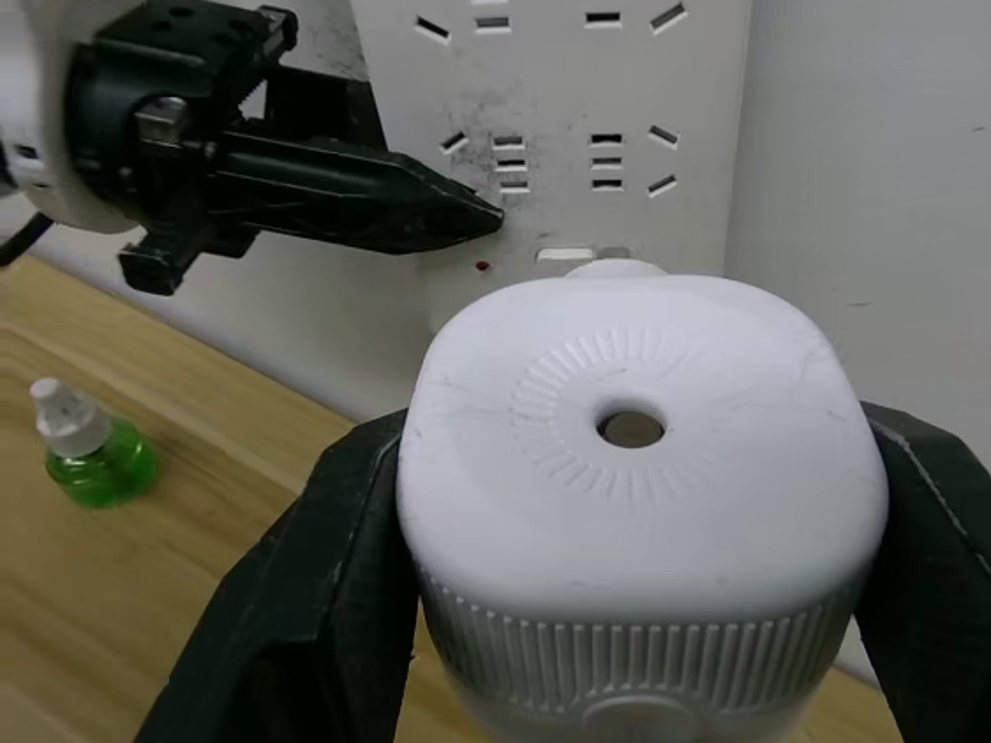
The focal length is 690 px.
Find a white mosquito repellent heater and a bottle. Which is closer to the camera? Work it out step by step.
White mosquito repellent heater: at (644, 475), depth ≈ 7.3 cm
Bottle: at (99, 457), depth ≈ 33.7 cm
Depths: 7.3 < 33.7
Closer to the camera: white mosquito repellent heater
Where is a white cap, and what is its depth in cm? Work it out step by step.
Position in the image: (73, 422)
Opposite edges: (32, 385), (96, 449)
Size in the image = sqrt((96 - 32)^2 + (449 - 385)^2) = 91 px
Real size ≈ 4.1 cm
Depth = focal length * real size / size in the image = 690 * 4.1 / 91 = 31.1 cm
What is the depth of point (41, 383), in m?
0.31
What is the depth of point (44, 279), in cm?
48.3
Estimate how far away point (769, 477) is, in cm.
7.3
